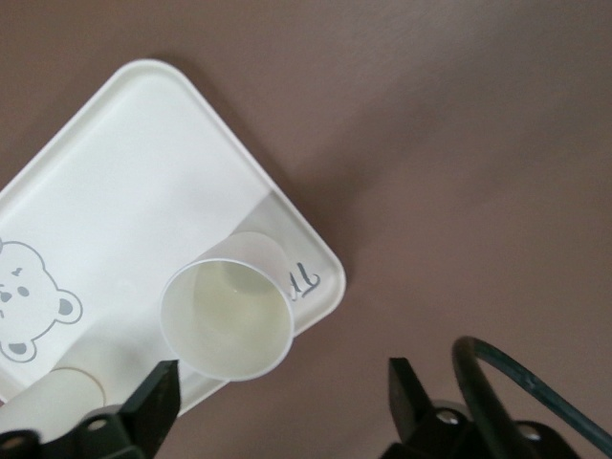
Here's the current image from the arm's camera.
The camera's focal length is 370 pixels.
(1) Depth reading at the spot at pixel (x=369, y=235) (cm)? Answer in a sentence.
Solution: The distance from the camera to the spot at pixel (x=369, y=235) is 27.6 cm.
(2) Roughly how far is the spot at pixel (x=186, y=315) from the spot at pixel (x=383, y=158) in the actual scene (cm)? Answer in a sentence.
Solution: The actual distance between the spot at pixel (x=186, y=315) and the spot at pixel (x=383, y=158) is close to 16.8 cm.
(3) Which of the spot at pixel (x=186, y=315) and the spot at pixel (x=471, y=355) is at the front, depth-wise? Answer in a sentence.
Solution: Of the spot at pixel (x=186, y=315) and the spot at pixel (x=471, y=355), nearest the camera position is the spot at pixel (x=471, y=355).
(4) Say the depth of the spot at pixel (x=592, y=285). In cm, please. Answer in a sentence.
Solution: Looking through the camera, the spot at pixel (x=592, y=285) is about 28.2 cm away.
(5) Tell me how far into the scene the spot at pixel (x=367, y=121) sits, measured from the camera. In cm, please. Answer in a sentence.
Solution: The range from the camera to the spot at pixel (x=367, y=121) is 25.2 cm.
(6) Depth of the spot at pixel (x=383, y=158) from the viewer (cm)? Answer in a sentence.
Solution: Looking through the camera, the spot at pixel (x=383, y=158) is about 25.9 cm away.
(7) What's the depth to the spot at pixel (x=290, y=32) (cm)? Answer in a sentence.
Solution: The photo places the spot at pixel (x=290, y=32) at a depth of 23.7 cm.
